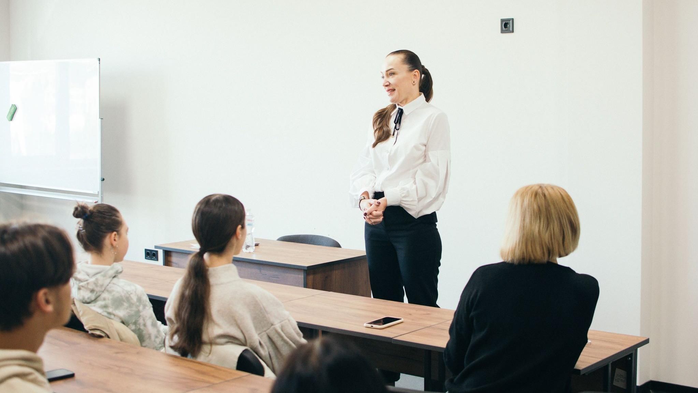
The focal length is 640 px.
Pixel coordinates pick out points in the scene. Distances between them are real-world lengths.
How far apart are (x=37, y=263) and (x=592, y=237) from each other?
9.80 ft

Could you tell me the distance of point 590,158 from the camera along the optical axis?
3.42 m

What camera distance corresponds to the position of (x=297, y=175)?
15.9 feet

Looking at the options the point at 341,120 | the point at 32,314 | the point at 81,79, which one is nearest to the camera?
the point at 32,314

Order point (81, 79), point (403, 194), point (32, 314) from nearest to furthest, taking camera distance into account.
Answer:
point (32, 314) → point (403, 194) → point (81, 79)

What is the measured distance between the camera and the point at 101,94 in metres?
6.04

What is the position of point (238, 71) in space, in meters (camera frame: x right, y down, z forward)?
(-0.88, -0.99, 5.09)

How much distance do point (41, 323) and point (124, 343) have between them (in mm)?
894

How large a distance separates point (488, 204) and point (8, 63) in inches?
188

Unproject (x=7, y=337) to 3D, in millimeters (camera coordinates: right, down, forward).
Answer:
(-581, 240, 1090)

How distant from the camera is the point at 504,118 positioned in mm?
3852

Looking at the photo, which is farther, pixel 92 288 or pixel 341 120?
pixel 341 120

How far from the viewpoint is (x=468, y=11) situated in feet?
13.0

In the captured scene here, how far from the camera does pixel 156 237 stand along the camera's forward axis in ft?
18.8

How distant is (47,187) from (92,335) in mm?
4288

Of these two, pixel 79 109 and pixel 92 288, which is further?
pixel 79 109

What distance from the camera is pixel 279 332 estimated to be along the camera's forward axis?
6.33 feet

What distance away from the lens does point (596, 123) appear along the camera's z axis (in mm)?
3385

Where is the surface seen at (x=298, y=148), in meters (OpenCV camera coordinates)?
(-0.38, -0.36, 4.82)

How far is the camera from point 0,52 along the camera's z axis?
6.62 meters

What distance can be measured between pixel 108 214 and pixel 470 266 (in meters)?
2.43

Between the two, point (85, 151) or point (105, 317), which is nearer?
point (105, 317)

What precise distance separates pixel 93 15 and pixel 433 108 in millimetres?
4319
